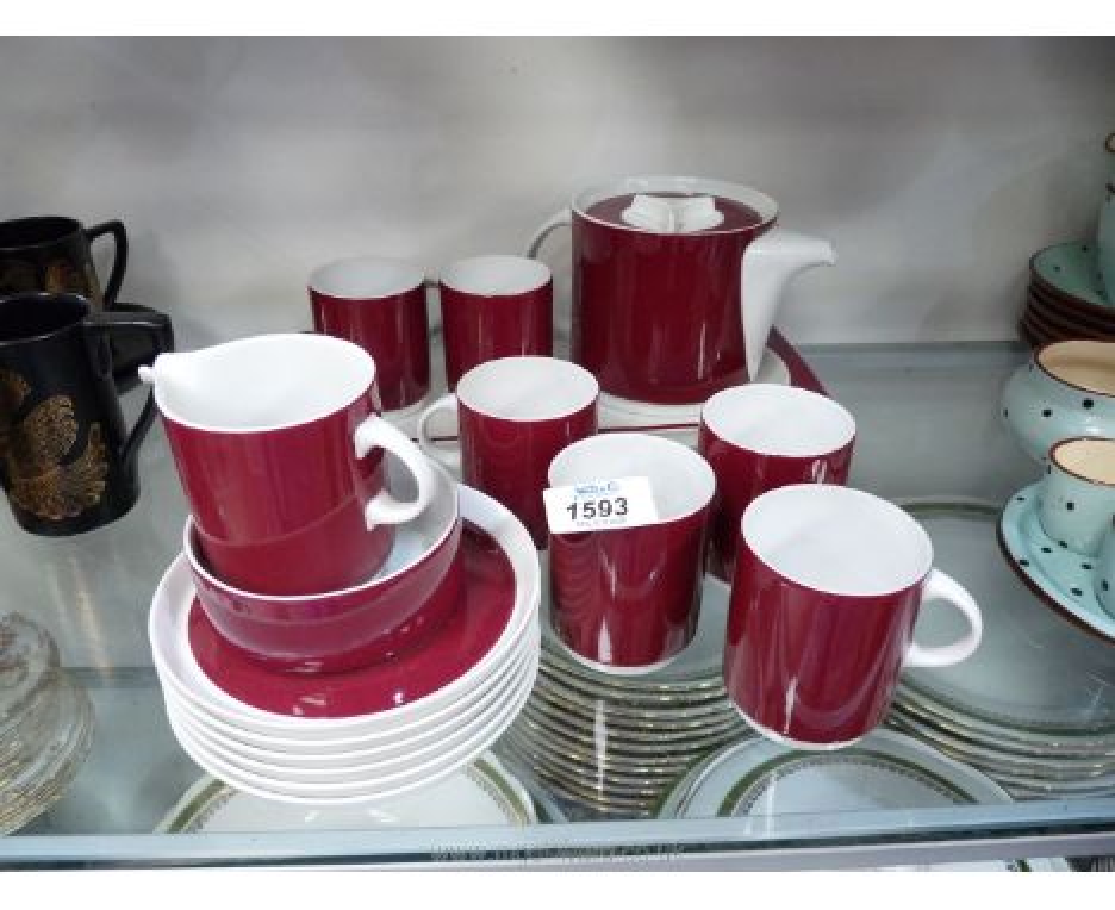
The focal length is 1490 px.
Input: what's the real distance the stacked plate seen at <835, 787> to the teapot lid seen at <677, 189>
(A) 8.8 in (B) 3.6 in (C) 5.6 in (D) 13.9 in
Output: D
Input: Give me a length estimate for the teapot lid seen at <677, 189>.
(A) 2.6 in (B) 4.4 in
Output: B
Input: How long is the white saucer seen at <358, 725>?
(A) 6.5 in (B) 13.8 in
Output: A
